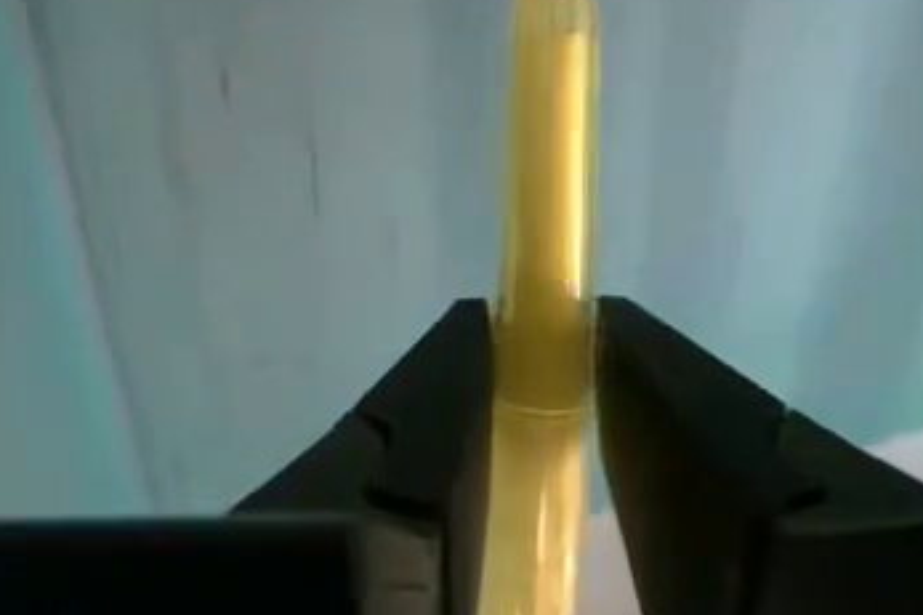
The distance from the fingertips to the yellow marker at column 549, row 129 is 30 mm.
